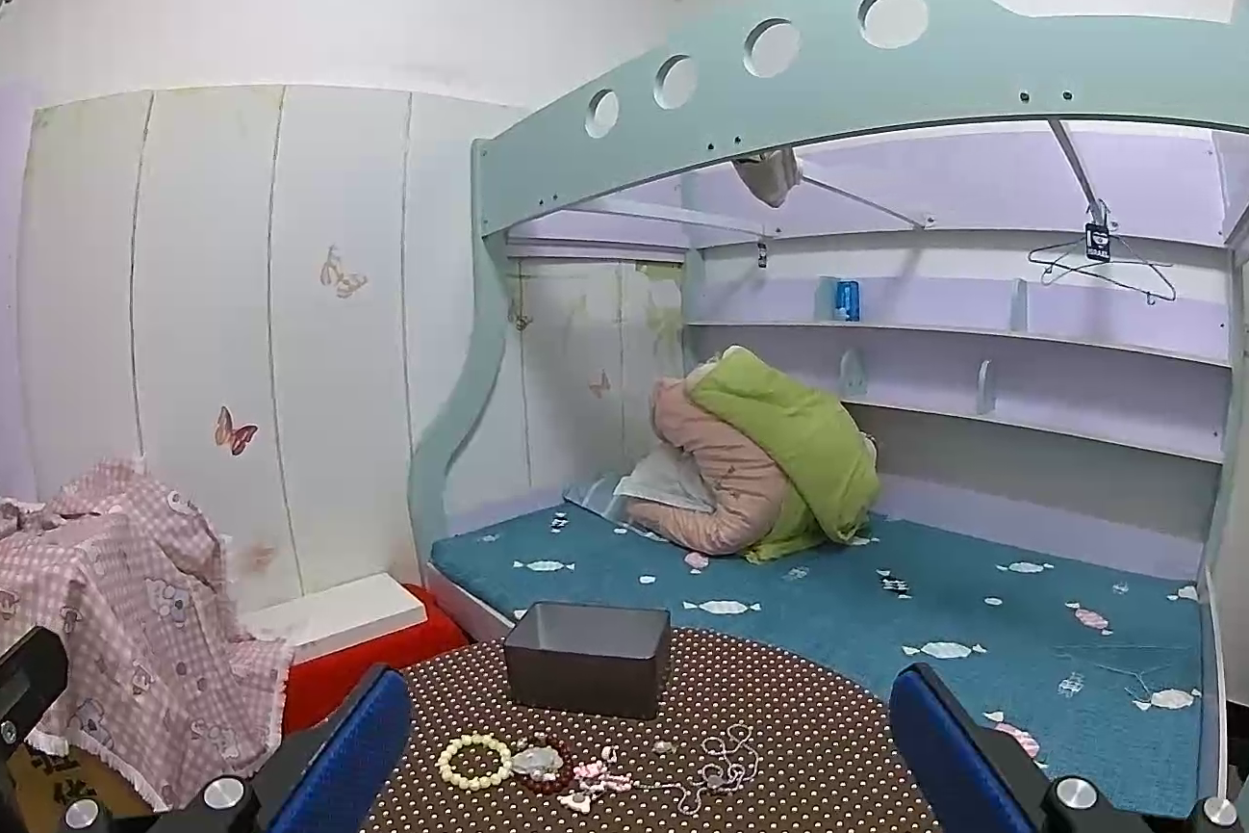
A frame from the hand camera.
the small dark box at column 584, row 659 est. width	0.149 m.
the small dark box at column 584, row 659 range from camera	0.512 m.
